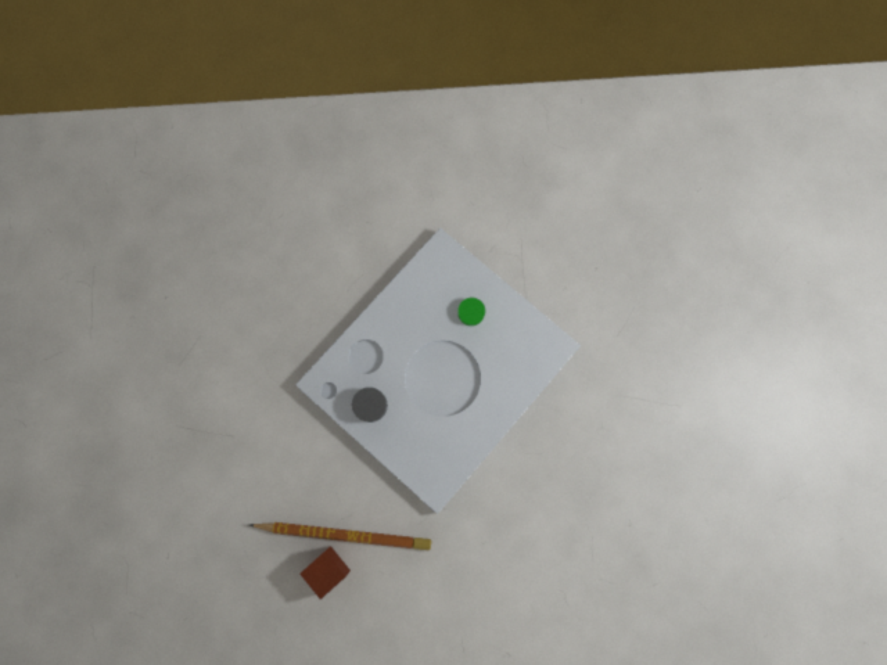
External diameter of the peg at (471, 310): 2 centimeters
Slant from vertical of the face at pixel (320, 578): 90 deg
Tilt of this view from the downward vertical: 10 deg
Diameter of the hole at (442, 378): 5 centimeters
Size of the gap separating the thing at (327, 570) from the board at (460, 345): 6 centimeters
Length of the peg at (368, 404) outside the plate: 1 centimeter
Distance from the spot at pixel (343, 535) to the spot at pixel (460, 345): 14 centimeters
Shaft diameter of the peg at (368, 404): 2 centimeters
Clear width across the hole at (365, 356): 2 centimeters
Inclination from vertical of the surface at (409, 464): 90 deg
